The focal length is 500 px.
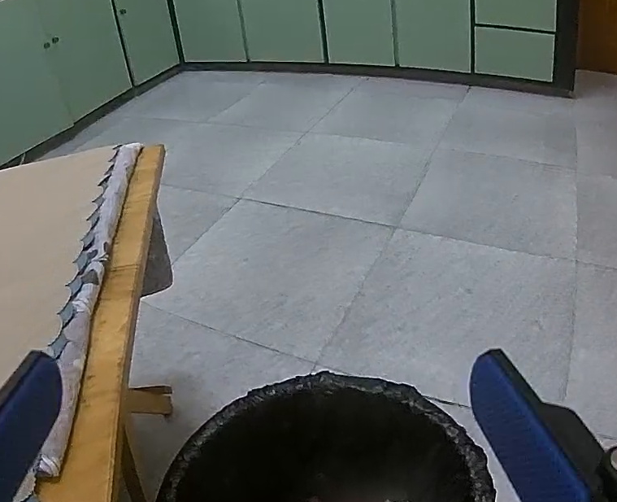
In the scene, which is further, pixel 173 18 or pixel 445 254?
pixel 173 18

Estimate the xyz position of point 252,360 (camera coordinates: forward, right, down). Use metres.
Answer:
(0.992, -0.111, 0.223)

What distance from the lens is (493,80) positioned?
1.995 m

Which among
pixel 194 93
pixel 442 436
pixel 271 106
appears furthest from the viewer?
pixel 194 93

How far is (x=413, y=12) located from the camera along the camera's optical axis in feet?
6.453

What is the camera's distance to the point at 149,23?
2386mm

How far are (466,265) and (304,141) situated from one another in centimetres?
84.4

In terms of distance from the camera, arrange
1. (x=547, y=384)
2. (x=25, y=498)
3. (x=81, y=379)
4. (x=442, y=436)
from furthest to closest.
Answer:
(x=547, y=384)
(x=442, y=436)
(x=81, y=379)
(x=25, y=498)

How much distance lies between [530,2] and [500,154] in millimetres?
754

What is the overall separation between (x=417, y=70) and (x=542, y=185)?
1.010 metres

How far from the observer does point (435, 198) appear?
1.383 meters

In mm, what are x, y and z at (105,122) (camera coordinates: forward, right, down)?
(2210, -978, -615)

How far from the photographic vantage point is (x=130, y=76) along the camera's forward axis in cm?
236.1

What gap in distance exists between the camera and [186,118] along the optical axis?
2081 mm

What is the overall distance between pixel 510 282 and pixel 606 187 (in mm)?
583

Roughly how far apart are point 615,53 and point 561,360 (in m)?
1.992

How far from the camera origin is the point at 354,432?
1.911 feet

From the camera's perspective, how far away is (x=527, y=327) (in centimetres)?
96.7

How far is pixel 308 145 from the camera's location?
1731 mm

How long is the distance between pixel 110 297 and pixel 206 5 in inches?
94.56

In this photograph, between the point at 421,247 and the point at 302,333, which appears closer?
the point at 302,333

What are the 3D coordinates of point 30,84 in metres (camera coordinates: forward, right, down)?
(1.839, -1.205, -0.716)
